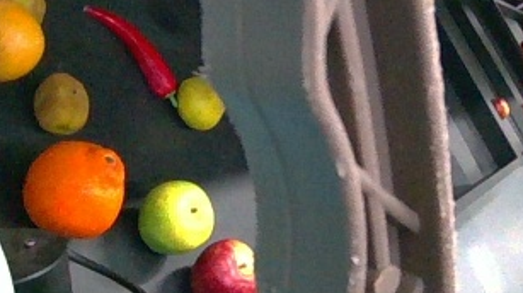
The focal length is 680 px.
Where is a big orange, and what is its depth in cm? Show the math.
Pixel: (72, 189)
Edges: (27, 172), (121, 204)
Size in pixels = sqrt((121 - 27)^2 + (204 - 172)^2) = 99 px
Actual size: about 9.0 cm
Depth = focal length * actual size / size in pixels = 680 * 9.0 / 99 = 61.8 cm
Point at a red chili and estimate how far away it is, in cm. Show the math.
Pixel: (155, 70)
Edges: (103, 9), (173, 92)
Size in pixels = sqrt((173 - 103)^2 + (92 - 9)^2) = 109 px
Actual size: about 13.6 cm
Depth = focal length * actual size / size in pixels = 680 * 13.6 / 109 = 84.8 cm
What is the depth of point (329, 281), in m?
0.061
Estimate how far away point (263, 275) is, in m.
0.067
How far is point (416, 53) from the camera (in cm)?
6.3
